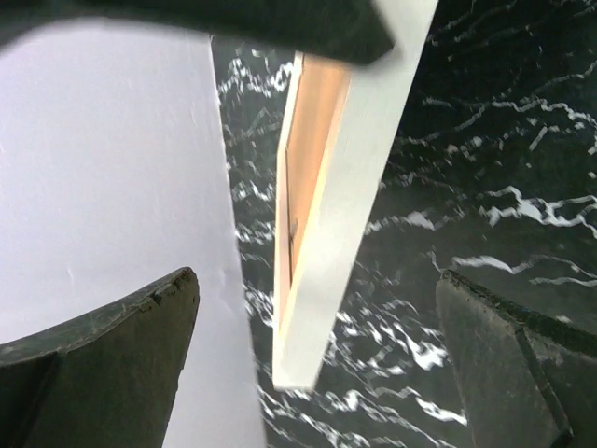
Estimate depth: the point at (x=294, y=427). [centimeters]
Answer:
around 57.6 centimeters
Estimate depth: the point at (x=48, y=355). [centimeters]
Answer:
around 7.3 centimeters
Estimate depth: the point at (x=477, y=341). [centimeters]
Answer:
around 10.8 centimeters
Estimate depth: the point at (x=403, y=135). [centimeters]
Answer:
around 35.1 centimeters
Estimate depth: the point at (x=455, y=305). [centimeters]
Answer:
around 12.6 centimeters
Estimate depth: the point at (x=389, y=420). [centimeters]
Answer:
around 41.5 centimeters
